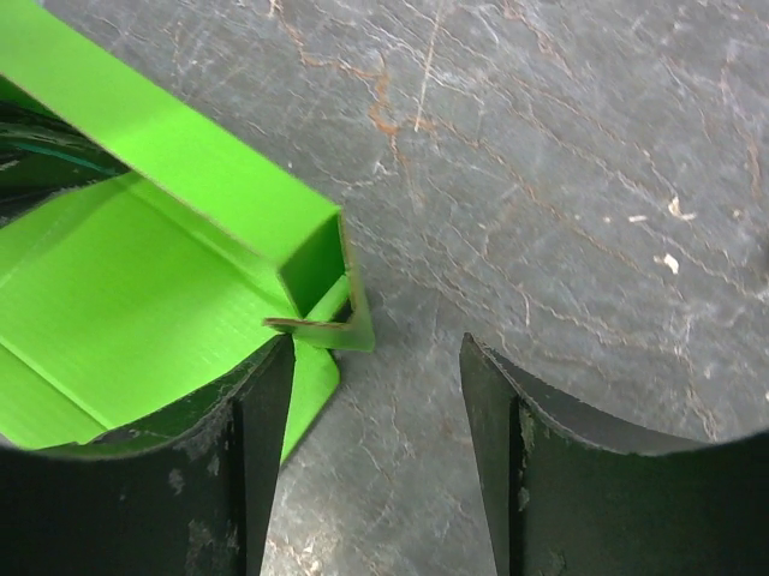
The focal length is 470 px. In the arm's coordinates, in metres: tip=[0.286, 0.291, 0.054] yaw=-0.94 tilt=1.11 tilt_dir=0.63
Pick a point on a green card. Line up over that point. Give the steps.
Green card: at (156, 273)
Where the gripper would land: (375, 356)
Offset right in the image ≈ -0.091 m
Offset up in the image ≈ 0.035 m
Image right, in the arm's axes = (cos(yaw), sin(yaw)) = (cos(-0.94), sin(-0.94)) = (0.590, -0.808)
Image up, in the arm's axes = (-sin(yaw), cos(yaw)) = (0.808, 0.590)
Move = offset right · image right + offset up · image up = -0.091 · (0.590, -0.808) + 0.035 · (0.808, 0.590) = (-0.025, 0.094) m
Goal = tip + move = (0.286, 0.291) + (-0.025, 0.094) = (0.261, 0.385) m
Length of the move = √((-0.025)² + 0.094²) = 0.097 m
Lined up already (within 0.02 m)? 0.097 ≥ 0.02, so no
